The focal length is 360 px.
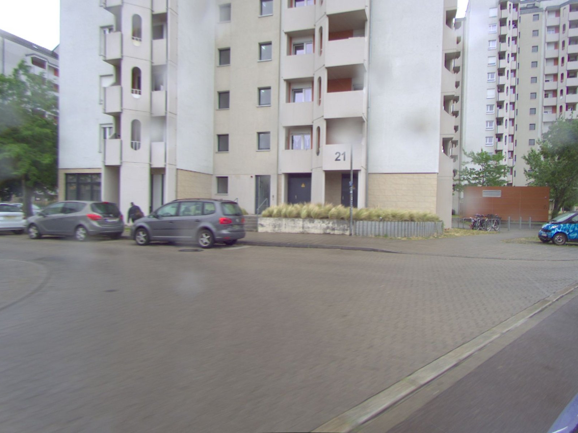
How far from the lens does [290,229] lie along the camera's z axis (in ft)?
57.8

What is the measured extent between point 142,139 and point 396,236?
1393 cm

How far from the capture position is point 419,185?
1906cm

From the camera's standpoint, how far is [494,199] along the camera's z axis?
35.8 m

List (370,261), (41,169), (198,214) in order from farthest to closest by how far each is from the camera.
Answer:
1. (41,169)
2. (198,214)
3. (370,261)

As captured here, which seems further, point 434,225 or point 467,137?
point 467,137

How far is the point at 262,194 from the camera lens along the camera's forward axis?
23.3 m

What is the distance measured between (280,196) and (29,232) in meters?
12.3

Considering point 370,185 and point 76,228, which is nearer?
point 76,228

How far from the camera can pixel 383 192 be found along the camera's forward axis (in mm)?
19736

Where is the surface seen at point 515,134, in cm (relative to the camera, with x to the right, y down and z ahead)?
(3811, -1335, 5848)

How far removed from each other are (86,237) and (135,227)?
2.47 metres

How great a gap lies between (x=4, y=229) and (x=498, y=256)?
20.1 meters

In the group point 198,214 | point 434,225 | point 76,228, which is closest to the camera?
point 198,214

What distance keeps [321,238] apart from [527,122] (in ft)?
209

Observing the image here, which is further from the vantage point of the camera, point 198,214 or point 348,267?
point 198,214

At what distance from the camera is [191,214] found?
12.4 m

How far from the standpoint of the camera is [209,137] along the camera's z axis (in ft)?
74.5

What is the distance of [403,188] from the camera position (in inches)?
763

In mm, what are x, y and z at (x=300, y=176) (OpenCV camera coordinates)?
(712, -2327, 21465)

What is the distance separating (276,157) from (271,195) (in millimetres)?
2220

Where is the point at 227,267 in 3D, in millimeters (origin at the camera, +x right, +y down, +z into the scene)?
(-1413, 1126, 8345)

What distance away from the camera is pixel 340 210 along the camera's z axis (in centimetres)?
1696
